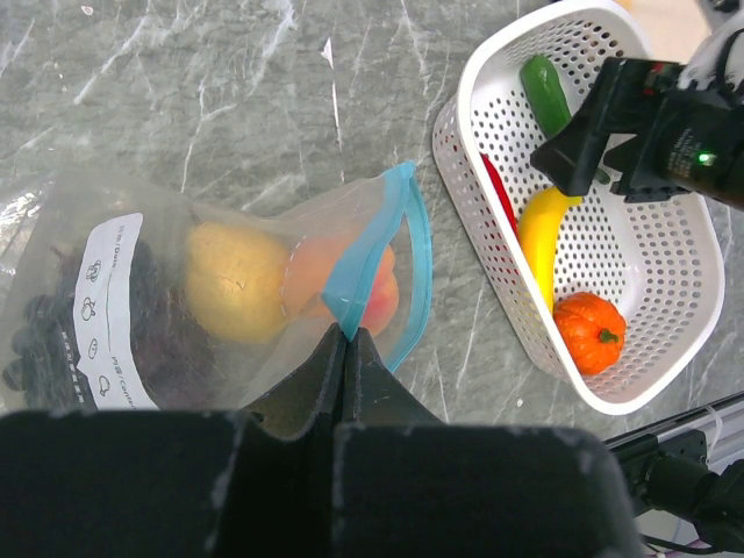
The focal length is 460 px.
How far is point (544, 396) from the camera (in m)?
0.487
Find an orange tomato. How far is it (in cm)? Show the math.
Pixel: (589, 331)
Endpoints: (575, 293), (612, 365)
Size in the image = √((612 - 575)² + (365 - 293)²) = 81 px
Physical size ≈ 8.0 cm
Distance from the camera = focal length × physical size / size in the image = 460 × 8.0 / 81 = 45.4 cm
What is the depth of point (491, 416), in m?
0.459
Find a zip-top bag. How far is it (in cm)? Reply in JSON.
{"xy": [176, 198], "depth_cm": 33.9}
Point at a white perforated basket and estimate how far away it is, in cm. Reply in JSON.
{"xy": [663, 280], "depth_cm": 51.4}
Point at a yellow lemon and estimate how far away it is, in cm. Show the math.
Pixel: (235, 283)
Endpoints: (233, 341), (239, 227)
Size in the image = √((239 - 233)² + (341 - 227)²) = 114 px
Physical size ≈ 7.5 cm
Distance from the camera = focal length × physical size / size in the image = 460 × 7.5 / 114 = 30.3 cm
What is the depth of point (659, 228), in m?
0.497
